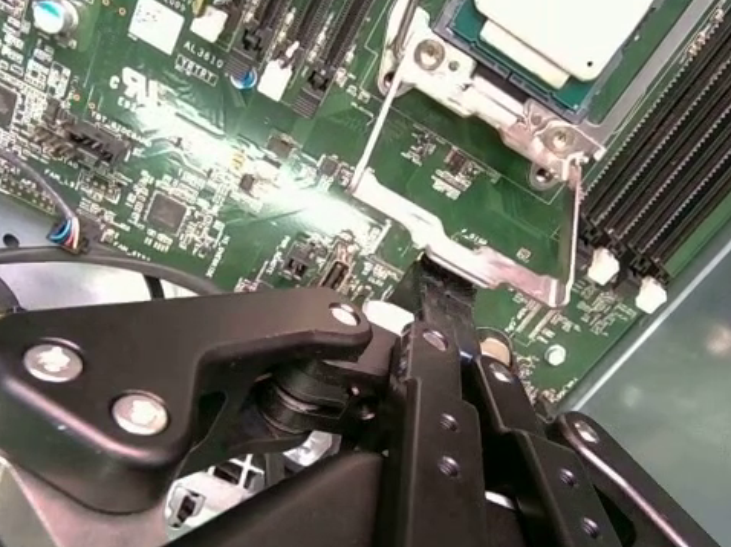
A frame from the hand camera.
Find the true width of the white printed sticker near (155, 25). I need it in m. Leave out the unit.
0.013
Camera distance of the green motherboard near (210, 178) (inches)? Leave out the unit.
7.7
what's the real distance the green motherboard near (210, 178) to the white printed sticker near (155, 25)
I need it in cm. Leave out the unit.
4.6
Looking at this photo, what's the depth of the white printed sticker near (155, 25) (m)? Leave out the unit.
0.173
